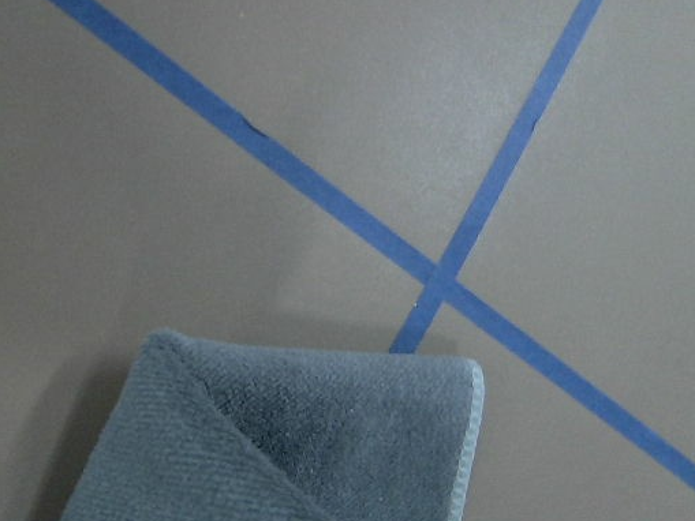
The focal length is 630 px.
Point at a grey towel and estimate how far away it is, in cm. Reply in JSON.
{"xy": [245, 464], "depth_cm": 18.2}
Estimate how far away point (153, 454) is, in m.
0.190
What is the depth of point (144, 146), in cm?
21.9
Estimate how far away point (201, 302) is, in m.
0.222
